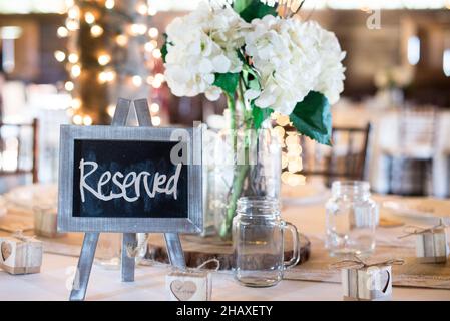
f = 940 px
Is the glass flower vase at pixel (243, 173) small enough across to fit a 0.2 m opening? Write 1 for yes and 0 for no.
1
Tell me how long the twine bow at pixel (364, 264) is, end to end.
0.11 m.
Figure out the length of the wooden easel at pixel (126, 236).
0.29 m.
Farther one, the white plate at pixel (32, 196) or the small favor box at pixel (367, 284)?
The white plate.
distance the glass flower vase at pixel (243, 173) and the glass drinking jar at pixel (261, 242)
0.19 m.
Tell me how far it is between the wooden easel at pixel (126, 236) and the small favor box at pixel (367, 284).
0.36 m.
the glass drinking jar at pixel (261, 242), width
0.09 m.
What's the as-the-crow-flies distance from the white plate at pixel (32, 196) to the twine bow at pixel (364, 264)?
1.01 m.
